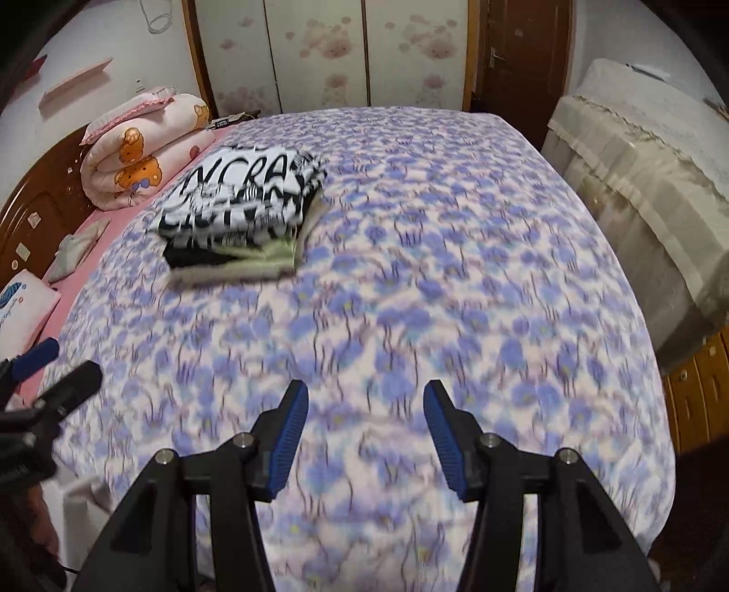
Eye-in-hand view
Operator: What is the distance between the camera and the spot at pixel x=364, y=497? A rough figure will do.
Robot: 26 cm
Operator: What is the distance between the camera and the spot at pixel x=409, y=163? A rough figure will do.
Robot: 72 cm
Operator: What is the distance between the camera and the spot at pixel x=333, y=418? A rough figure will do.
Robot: 33 cm
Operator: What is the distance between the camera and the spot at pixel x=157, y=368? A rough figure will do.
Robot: 38 cm
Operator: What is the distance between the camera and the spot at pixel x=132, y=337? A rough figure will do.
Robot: 42 cm
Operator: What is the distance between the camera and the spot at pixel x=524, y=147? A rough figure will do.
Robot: 81 cm
